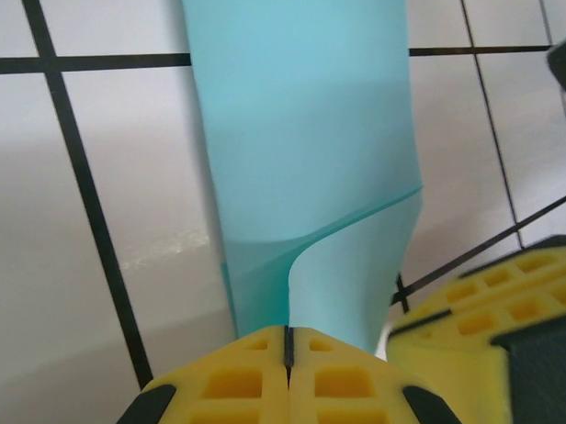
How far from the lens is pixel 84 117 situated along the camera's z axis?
3.72 inches

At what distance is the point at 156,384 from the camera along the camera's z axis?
0.214ft

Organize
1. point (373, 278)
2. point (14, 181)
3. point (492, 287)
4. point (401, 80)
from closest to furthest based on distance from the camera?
point (14, 181) < point (492, 287) < point (373, 278) < point (401, 80)

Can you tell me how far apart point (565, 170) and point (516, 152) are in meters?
0.06

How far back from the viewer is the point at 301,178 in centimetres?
12.9

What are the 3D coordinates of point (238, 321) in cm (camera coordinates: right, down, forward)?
(-1.4, 3.3, 11.1)

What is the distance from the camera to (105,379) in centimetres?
9.1

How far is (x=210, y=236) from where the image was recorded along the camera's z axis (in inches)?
4.29

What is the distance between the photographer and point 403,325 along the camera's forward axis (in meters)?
0.12

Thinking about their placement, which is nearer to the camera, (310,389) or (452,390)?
(310,389)

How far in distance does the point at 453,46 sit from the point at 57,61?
7.06 inches

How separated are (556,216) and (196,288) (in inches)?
9.19

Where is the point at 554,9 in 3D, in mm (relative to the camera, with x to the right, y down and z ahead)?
(192, -143, 255)

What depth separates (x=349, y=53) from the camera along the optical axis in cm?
14.6

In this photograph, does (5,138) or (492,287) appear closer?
(5,138)

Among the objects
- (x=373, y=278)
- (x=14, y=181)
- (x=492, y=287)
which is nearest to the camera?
(x=14, y=181)

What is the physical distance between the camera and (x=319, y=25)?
0.457ft

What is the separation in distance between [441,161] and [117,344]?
15.3 cm

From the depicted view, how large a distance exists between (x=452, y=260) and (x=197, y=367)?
0.447 feet

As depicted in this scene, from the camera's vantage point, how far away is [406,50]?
6.50 inches

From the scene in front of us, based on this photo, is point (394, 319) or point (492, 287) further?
point (394, 319)

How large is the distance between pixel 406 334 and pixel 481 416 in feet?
0.09

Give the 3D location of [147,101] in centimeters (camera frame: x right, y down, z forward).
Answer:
(-3.9, -3.2, 10.3)
